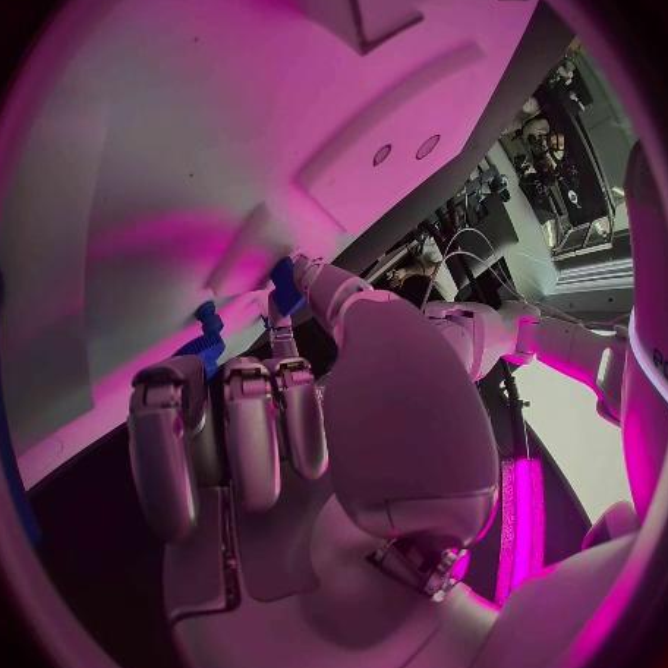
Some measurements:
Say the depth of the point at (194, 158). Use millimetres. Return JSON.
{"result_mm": 38}
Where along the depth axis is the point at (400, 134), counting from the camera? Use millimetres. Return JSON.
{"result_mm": 77}
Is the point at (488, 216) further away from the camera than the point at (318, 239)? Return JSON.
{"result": true}
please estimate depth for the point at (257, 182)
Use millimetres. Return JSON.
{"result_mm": 64}
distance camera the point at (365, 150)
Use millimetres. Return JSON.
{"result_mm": 77}
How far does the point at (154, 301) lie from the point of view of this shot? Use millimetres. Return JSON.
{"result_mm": 67}
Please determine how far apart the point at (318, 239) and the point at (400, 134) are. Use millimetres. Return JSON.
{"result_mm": 85}
